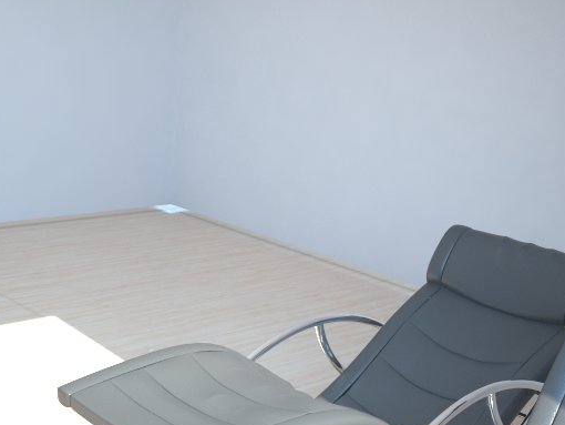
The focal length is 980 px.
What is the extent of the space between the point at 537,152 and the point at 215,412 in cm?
353

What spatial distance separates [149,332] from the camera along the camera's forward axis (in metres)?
5.32

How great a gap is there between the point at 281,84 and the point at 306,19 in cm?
53

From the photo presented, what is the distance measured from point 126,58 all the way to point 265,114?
124 cm

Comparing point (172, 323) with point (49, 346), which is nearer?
point (49, 346)

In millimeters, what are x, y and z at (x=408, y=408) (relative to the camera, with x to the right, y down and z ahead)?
(450, 700, 3530)

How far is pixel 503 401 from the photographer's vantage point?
335 centimetres

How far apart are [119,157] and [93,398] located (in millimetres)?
5254

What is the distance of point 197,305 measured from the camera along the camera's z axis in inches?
230

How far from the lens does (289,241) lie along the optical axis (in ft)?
24.0

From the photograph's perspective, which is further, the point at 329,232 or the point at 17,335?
the point at 329,232

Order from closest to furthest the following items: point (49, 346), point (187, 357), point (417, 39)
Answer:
point (187, 357)
point (49, 346)
point (417, 39)

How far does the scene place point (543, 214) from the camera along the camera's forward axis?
573 cm

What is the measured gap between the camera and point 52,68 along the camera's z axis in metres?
7.27

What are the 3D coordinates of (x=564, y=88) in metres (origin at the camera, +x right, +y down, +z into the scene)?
(1.60, -0.70, 5.55)

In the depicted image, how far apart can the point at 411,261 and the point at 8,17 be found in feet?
10.8

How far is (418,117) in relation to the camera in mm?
6324

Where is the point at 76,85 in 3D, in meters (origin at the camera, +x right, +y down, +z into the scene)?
(-1.56, -0.96, 7.45)

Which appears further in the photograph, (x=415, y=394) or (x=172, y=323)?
(x=172, y=323)

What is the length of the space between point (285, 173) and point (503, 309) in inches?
144

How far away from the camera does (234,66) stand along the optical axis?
7.57 m

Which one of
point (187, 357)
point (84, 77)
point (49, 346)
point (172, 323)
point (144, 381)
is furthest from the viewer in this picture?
point (84, 77)

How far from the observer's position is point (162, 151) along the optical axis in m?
8.14
